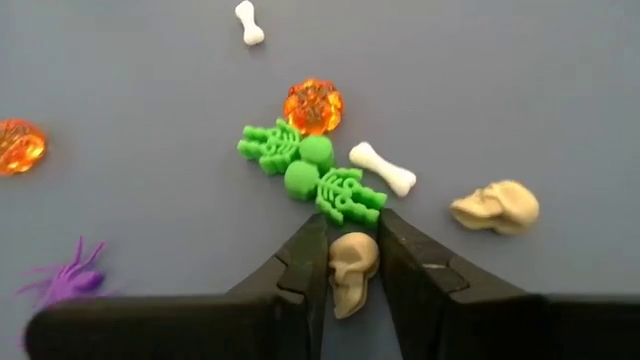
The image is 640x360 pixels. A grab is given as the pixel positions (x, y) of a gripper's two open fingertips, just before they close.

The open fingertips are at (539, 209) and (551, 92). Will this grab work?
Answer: No

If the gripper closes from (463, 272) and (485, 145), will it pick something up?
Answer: Yes

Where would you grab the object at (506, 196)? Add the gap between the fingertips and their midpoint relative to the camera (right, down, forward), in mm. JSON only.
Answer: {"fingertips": [[481, 263], [496, 158]], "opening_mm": 37, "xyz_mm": [54, 9, 103]}

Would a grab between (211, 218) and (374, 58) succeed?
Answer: Yes

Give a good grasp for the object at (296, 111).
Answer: [[266, 220], [383, 102]]

